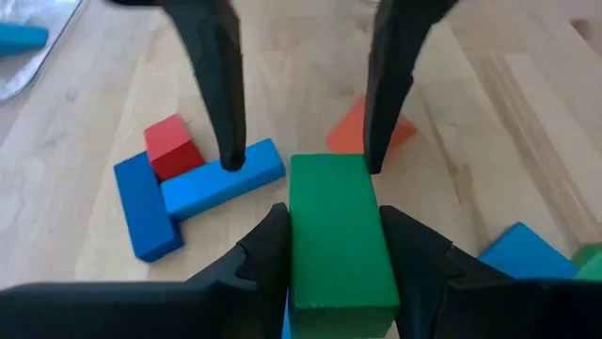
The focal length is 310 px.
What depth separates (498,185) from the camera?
0.609 ft

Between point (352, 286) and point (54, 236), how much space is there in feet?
0.685

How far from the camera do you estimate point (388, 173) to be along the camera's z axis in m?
0.196

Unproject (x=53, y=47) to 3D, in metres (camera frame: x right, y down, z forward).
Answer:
(-0.252, -0.126, 0.304)

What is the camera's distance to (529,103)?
0.215 m

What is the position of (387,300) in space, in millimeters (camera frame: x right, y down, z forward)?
(22, 33, 78)

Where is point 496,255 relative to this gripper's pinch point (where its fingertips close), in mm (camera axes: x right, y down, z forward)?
(86, 22, 40)

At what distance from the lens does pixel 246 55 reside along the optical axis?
27.1cm

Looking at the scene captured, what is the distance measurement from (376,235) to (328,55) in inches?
8.21

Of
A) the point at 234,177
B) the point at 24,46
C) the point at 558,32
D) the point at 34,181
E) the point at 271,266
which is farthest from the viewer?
the point at 24,46

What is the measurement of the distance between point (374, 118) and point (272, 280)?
2.52 inches

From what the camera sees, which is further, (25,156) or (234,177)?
(25,156)

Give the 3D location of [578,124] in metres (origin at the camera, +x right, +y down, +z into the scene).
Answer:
(0.184, -0.032, 0.202)

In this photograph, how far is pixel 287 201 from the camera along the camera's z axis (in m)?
0.193

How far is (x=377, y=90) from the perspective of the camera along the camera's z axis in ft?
0.336

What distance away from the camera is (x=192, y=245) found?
18.4cm

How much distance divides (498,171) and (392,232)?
143mm

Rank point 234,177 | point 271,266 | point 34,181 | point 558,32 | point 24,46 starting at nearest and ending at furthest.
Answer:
point 271,266, point 234,177, point 34,181, point 558,32, point 24,46

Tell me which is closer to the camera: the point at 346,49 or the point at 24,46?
the point at 346,49

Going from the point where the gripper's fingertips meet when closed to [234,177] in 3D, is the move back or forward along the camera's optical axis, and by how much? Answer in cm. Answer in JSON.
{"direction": "forward", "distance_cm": 8.0}

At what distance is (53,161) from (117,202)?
2.92 inches

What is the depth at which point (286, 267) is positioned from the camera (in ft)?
0.278

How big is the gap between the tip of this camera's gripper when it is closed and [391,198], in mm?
90

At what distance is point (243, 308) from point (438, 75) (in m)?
0.240

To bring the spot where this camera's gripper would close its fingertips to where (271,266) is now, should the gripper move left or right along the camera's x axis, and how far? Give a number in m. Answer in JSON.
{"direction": "left", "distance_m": 0.017}

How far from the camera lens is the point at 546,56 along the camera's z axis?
0.237m
